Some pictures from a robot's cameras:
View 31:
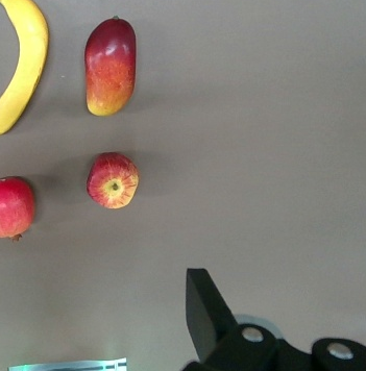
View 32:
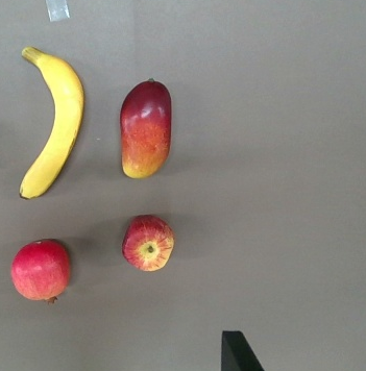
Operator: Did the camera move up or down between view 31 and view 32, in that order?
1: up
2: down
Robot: 1: up
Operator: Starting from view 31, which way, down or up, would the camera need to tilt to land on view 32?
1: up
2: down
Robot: 1: up
